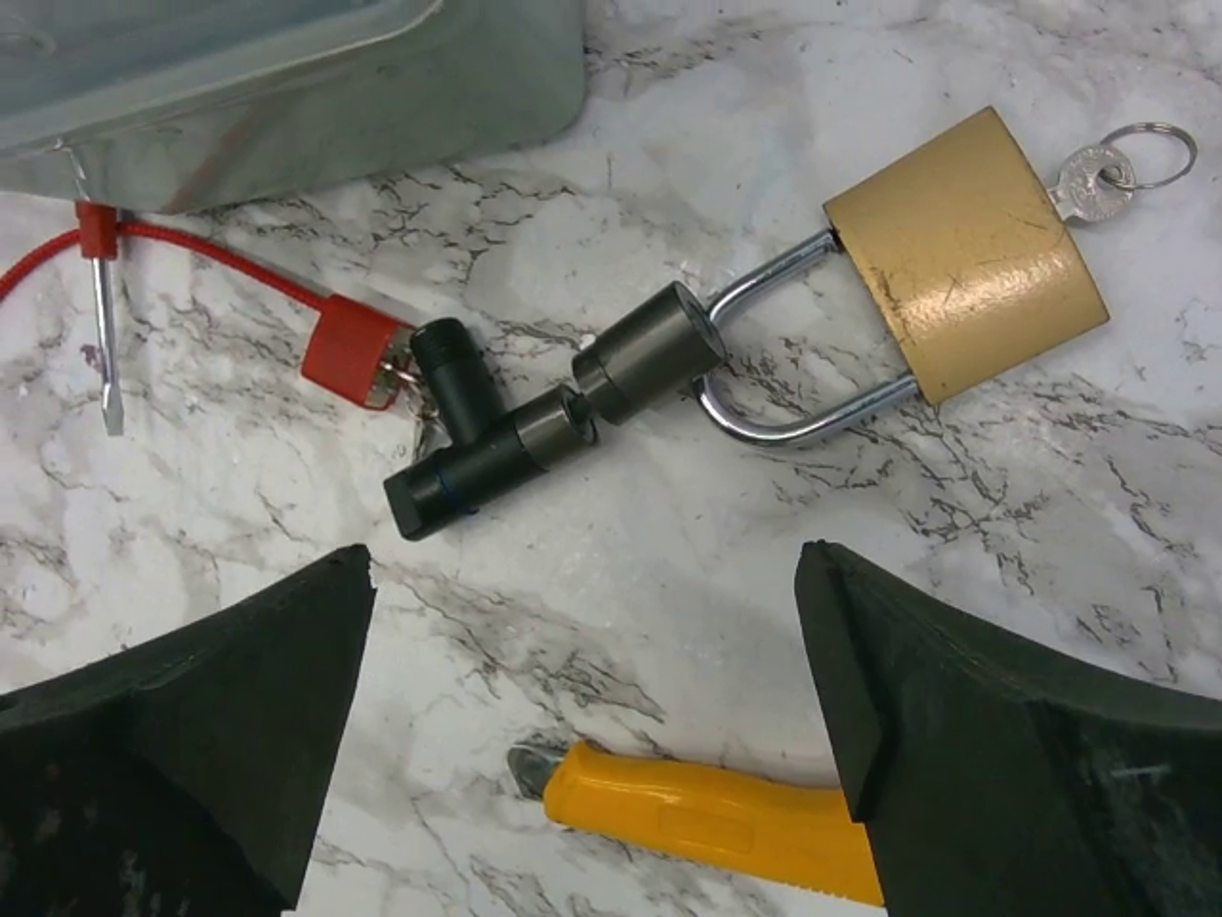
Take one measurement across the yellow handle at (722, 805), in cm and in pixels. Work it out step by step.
True size: about 3.0 cm
Edge pixels: (708, 864), (731, 771)
Size in the image = sqrt((731 - 708)^2 + (864 - 771)^2) = 96 px
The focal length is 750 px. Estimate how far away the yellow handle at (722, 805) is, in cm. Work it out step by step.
Depth = focal length * true size / size in the image = 750 * 3.0 / 96 = 23.4 cm
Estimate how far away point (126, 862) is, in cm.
7.6
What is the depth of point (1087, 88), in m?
0.20
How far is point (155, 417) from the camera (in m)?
0.32
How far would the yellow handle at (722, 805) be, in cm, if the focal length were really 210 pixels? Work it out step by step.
Depth = focal length * true size / size in the image = 210 * 3.0 / 96 = 6.6 cm
